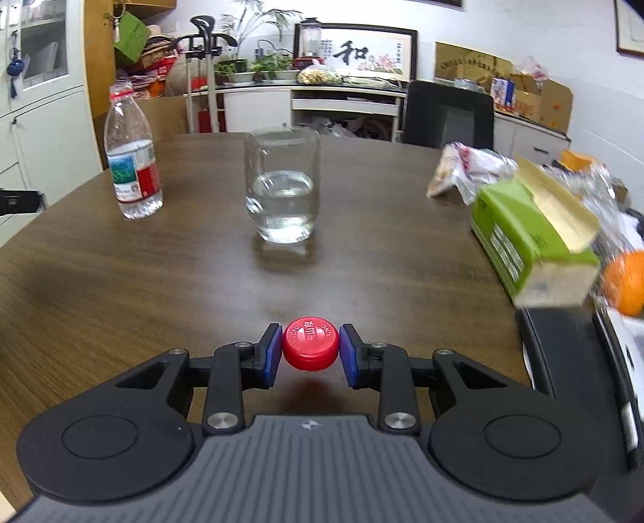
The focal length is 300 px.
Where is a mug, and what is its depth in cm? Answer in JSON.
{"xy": [283, 185], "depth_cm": 23.6}
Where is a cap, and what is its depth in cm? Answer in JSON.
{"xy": [310, 343], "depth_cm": 12.2}
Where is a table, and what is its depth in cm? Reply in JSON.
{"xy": [161, 274], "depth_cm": 23.5}
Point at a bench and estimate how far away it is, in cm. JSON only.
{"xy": [121, 282], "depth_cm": 22.5}
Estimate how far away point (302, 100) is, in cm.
137.4
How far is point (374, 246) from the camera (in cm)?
27.1
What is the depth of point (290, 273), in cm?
23.9
